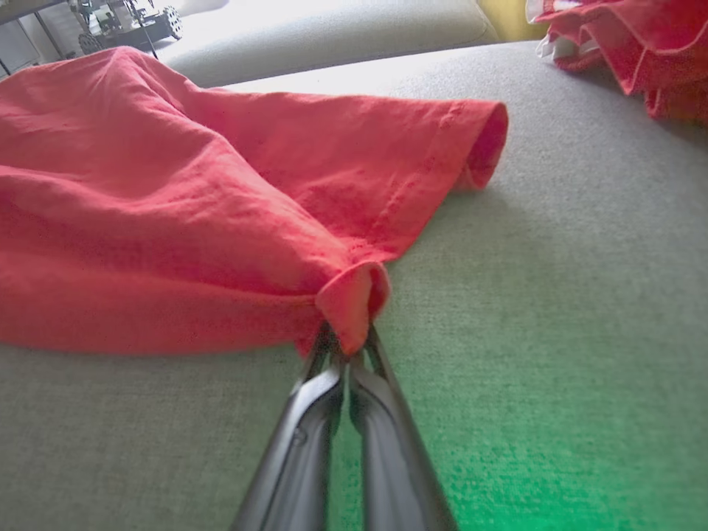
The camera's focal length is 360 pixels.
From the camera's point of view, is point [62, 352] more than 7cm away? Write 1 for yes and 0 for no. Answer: 1
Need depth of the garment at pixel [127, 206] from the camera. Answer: Around 13.4cm.
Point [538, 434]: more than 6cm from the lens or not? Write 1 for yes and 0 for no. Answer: 1
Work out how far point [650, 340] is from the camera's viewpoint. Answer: Around 10.2cm.
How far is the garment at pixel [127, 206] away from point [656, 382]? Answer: Around 17.7cm.
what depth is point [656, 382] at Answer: Around 9.5cm.
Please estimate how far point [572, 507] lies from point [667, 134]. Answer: Around 16.6cm.
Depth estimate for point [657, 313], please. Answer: Around 10.7cm.
